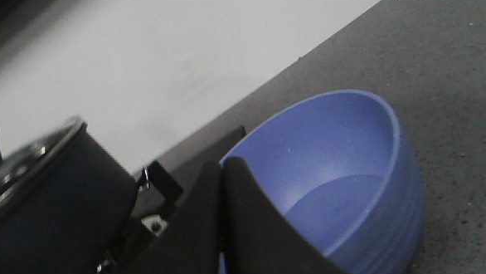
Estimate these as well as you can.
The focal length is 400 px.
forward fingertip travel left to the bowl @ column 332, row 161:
15.9 centimetres
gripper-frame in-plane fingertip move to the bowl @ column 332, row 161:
8.1 centimetres to the right; 9.1 centimetres down
